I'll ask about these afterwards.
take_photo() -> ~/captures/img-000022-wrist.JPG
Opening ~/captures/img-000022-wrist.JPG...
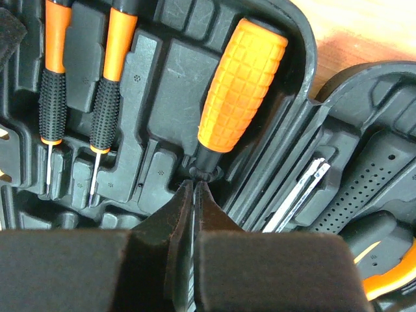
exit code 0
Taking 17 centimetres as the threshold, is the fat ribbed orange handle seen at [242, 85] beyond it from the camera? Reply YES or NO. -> NO
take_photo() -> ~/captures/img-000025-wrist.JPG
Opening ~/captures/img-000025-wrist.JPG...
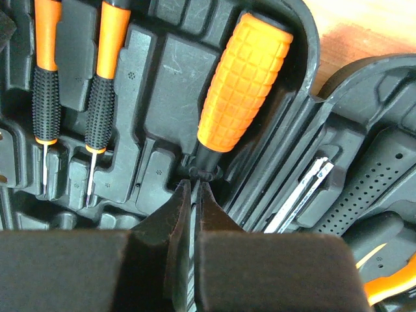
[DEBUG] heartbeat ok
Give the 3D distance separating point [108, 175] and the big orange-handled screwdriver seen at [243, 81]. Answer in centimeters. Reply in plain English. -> Best guess: 9.7 centimetres.
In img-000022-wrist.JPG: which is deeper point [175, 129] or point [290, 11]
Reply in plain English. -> Point [175, 129] is further away.
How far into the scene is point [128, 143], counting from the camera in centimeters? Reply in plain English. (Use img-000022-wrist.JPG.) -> It's 14.0 centimetres away.
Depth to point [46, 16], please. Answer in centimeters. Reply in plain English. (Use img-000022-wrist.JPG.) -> Point [46, 16] sits about 11.2 centimetres away.
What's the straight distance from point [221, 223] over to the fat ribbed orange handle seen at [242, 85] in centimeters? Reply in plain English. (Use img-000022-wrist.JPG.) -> That's roughly 5.7 centimetres.
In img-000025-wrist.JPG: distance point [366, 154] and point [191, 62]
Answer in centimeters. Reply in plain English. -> Around 10.1 centimetres.
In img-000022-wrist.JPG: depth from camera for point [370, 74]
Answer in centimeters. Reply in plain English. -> Roughly 10.0 centimetres.
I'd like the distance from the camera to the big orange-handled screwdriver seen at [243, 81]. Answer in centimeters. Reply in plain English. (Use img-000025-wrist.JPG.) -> I'd estimate 10.1 centimetres.
